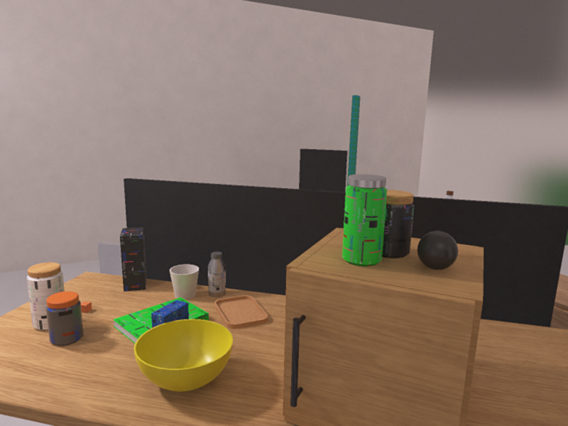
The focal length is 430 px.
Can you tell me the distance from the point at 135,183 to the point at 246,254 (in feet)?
1.59

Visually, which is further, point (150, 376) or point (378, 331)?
point (150, 376)

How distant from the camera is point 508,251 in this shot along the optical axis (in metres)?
1.33

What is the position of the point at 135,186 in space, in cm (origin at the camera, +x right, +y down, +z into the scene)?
(-54.3, -9.8, 158.6)

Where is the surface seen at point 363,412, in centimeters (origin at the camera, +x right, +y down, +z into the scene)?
(12.4, 31.4, 68.0)

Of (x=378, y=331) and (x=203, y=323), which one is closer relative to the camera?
(x=378, y=331)

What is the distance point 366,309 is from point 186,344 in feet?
1.51

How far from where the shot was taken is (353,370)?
672mm

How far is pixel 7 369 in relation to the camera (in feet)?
2.88

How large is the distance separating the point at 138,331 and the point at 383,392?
1.959 feet

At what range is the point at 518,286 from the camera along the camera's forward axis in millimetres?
1349

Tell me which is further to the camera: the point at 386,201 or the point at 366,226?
the point at 386,201

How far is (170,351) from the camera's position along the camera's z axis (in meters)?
0.91

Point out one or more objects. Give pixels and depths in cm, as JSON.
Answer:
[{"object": "jar", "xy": [42, 288], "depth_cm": 100.5}, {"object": "bottle", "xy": [216, 275], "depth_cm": 122.2}, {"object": "tray", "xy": [241, 312], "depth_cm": 114.6}]

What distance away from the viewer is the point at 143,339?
0.87 meters

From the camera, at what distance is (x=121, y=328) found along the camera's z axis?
1.03 meters

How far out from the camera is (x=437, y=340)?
0.61 metres

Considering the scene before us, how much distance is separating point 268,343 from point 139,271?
483mm
